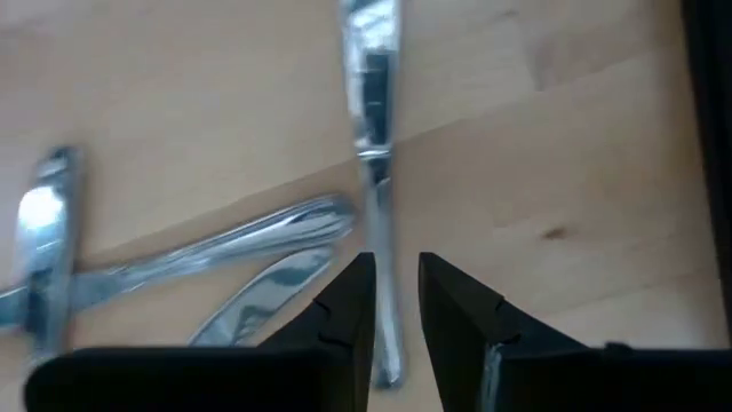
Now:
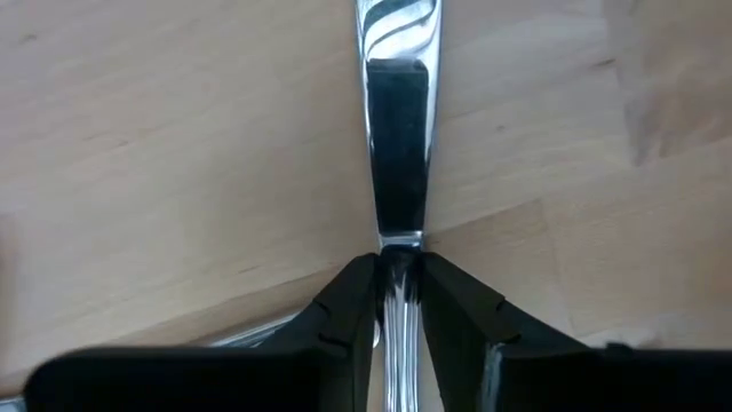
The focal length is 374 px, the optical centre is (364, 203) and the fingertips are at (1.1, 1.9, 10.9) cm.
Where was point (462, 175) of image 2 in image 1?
[415, 99]
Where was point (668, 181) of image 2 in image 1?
[562, 101]
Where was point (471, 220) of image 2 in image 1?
[422, 132]
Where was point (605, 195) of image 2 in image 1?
[516, 112]
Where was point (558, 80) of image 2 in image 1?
[476, 29]
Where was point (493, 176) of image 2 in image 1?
[436, 100]
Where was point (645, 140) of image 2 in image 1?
[542, 72]
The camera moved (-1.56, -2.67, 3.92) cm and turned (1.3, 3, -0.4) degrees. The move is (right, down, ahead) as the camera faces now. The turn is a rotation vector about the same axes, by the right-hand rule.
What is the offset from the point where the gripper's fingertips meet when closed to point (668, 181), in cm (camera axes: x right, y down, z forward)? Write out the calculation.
Match in image 1: (562, 101)
Lens distortion: small
Without the rotation = (562, 101) rotated by (-1.3, -3, 0.4) degrees = (537, 114)
Shift in x = 537 - 668 = -131 px
Pixels from centre = 537 - 364 = 173 px
Depth = (focal length * move right - pixels from centre * move ahead) / shift = (374 * (-1.56) - 173 * 3.92) / (-131) = (-583.44 - 678.16) / (-131) = -1261.6 / (-131) = 9.6 cm
Right of the camera = (x - centre x) * depth / focal length = (668 - 364) * 9.6 / 374 = 7.8 cm
Down from the camera = (y - centre y) * depth / focal length = (181 - 203) * 9.6 / 374 = -0.6 cm
From the fingertips = (right, down, depth) - fingertips = (7.8, -0.6, 9.6) - (1.1, 1.9, 10.9) = (6.7, -2.5, -1.3) cm
Between the fingers? no
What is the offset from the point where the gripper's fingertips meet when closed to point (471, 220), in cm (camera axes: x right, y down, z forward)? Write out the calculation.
Match in image 1: (422, 132)
Lens distortion: small
Without the rotation = (422, 132) rotated by (-1.3, -3, 0.4) degrees = (402, 142)
Shift in y = 142 - 220 = -78 px
Pixels from centre = 142 - 203 = -61 px
Depth = (focal length * move down - pixels from centre * move ahead) / shift = (374 * (-2.67) - (-61) * 3.92) / (-78) = (-998.58 - (-239.12)) / (-78) = -759.46 / (-78) = 9.7 cm
Right of the camera = (x - centre x) * depth / focal length = (471 - 364) * 9.7 / 374 = 2.8 cm
Down from the camera = (y - centre y) * depth / focal length = (220 - 203) * 9.7 / 374 = 0.4 cm
From the fingertips = (right, down, depth) - fingertips = (2.8, 0.4, 9.7) - (1.1, 1.9, 10.9) = (1.7, -1.5, -1.2) cm
Between the fingers? maybe
